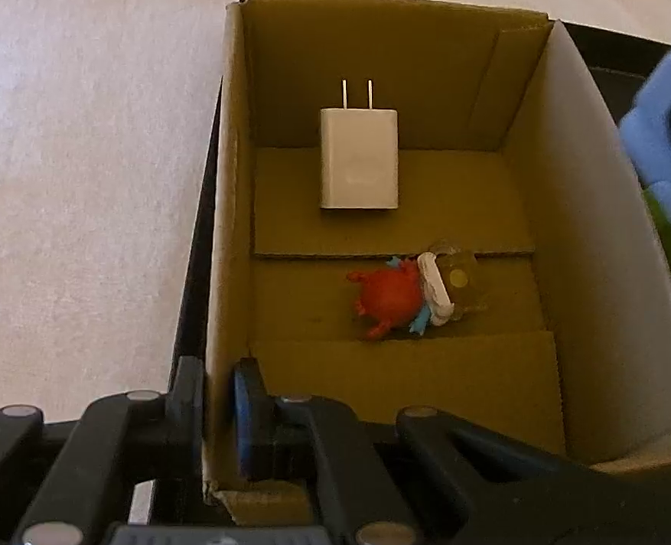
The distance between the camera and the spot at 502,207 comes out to 28.5 cm.
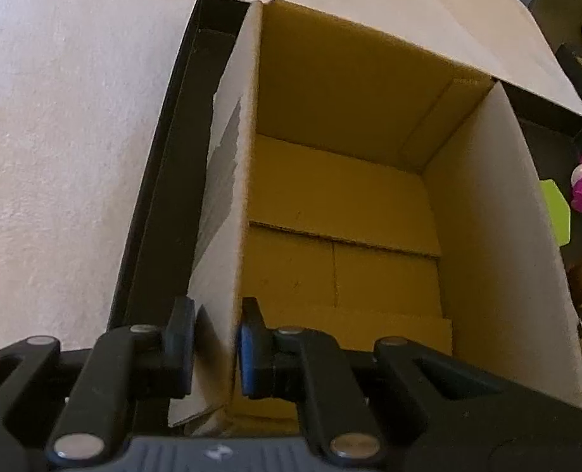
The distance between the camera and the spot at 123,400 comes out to 7.1 cm.
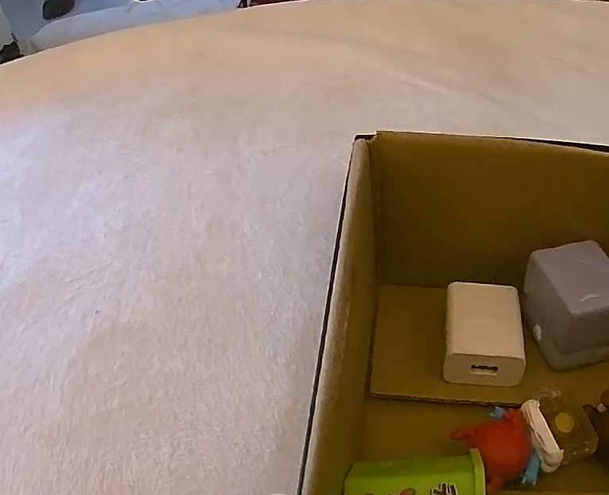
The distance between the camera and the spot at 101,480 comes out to 26.7 cm.
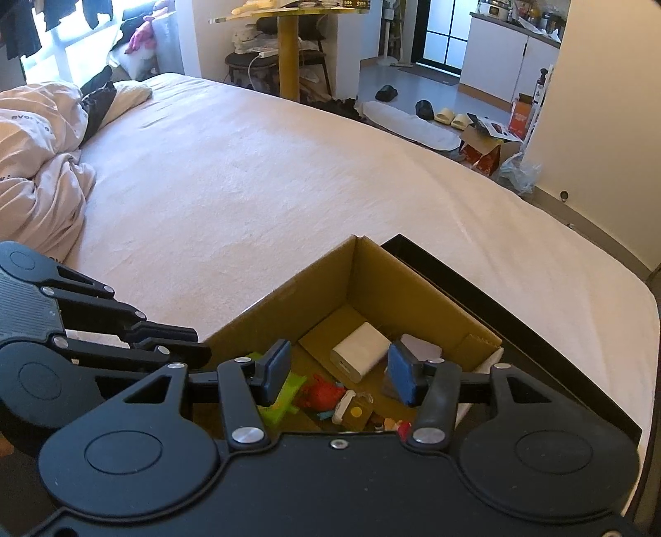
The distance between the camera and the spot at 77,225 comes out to 39.2 cm.
